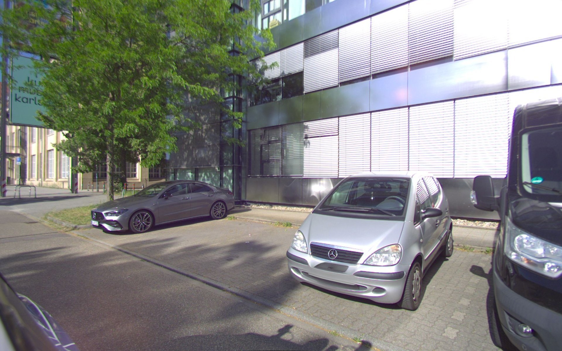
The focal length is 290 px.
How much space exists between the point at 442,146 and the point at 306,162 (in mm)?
4894

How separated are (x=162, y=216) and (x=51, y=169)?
126 feet

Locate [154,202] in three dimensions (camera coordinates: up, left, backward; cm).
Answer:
(-80, 356, -850)

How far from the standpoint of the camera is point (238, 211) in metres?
11.9

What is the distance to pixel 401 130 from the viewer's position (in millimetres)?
9391

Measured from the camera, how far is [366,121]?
10.2m

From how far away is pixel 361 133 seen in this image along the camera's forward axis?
33.8ft

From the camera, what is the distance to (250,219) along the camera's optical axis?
32.3ft

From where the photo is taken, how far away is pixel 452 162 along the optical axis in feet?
27.7

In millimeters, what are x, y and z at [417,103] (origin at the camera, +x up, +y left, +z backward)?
(2167, -4421, -9142)

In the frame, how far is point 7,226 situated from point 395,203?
40.1ft

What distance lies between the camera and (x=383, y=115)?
9.83m

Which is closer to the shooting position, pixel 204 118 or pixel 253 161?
pixel 253 161

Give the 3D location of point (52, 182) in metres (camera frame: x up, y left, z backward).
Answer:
(-0.94, 26.48, -34.56)

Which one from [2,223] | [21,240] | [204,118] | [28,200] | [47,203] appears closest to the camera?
[21,240]

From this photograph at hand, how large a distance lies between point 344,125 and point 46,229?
10.5 m

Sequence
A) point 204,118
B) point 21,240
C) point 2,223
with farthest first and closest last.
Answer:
point 204,118 > point 2,223 > point 21,240

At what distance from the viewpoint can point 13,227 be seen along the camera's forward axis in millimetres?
9554

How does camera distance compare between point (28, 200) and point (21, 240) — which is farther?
point (28, 200)

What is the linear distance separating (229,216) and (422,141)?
683 centimetres

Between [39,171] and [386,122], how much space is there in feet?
164

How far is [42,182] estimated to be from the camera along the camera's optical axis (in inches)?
1490

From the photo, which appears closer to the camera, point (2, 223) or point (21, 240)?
point (21, 240)
